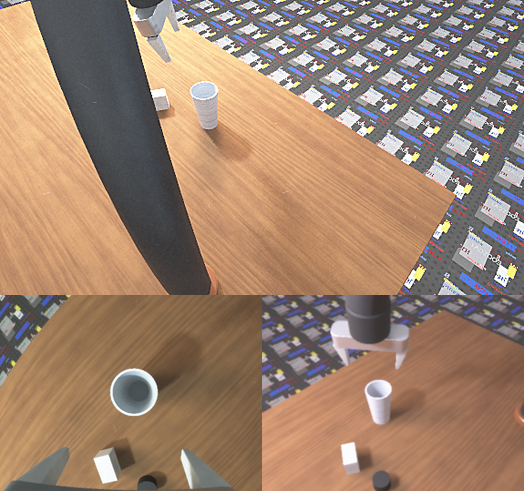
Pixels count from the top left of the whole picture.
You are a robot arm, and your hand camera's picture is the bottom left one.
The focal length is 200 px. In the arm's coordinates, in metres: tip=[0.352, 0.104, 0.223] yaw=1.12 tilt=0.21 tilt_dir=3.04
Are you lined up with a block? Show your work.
Block: at (107, 465)
Where the gripper would land: (140, 415)
Error right in the image ≈ -0.056 m
Error up in the image ≈ -0.088 m
Image right, in the arm's axes = (cos(yaw), sin(yaw)) = (cos(1.12), sin(1.12)) = (0.436, 0.900)
Image up, in the arm's axes = (-sin(yaw), cos(yaw)) = (-0.900, 0.436)
Move = error right * image right + error up * image up = -0.056 * (0.436, 0.900) + (-0.088) * (-0.900, 0.436) = (0.055, -0.089) m
Target = tip + move = (0.352, 0.104) + (0.055, -0.089) = (0.407, 0.015) m
Distance to move = sqrt(0.055^2 + (-0.089)^2) = 0.105 m
Lined up (within 0.02 m)? 0.105 >= 0.02, so no
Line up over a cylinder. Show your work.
Cylinder: at (147, 483)
Where the gripper would land: (140, 415)
Error right in the image ≈ 0.018 m
Error up in the image ≈ -0.131 m
Image right, in the arm's axes = (cos(yaw), sin(yaw)) = (cos(1.12), sin(1.12)) = (0.436, 0.900)
Image up, in the arm's axes = (-sin(yaw), cos(yaw)) = (-0.900, 0.436)
Move = error right * image right + error up * image up = 0.018 * (0.436, 0.900) + (-0.131) * (-0.900, 0.436) = (0.126, -0.041) m
Target = tip + move = (0.352, 0.104) + (0.126, -0.041) = (0.478, 0.063) m
Distance to move = sqrt(0.126^2 + (-0.041)^2) = 0.133 m
Lined up before the move (within 0.02 m)? 0.133 >= 0.02, so no
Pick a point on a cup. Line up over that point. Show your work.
Cup: at (133, 391)
Where the gripper would land: (140, 415)
Error right in the image ≈ -0.012 m
Error up in the image ≈ 0.046 m
Image right, in the arm's axes = (cos(yaw), sin(yaw)) = (cos(1.12), sin(1.12)) = (0.436, 0.900)
Image up, in the arm's axes = (-sin(yaw), cos(yaw)) = (-0.900, 0.436)
Move = error right * image right + error up * image up = -0.012 * (0.436, 0.900) + 0.046 * (-0.900, 0.436) = (-0.047, 0.009) m
Target = tip + move = (0.352, 0.104) + (-0.047, 0.009) = (0.305, 0.113) m
Distance to move = sqrt((-0.047)^2 + 0.009^2) = 0.048 m
Lined up before the move (within 0.02 m)? 0.048 >= 0.02, so no
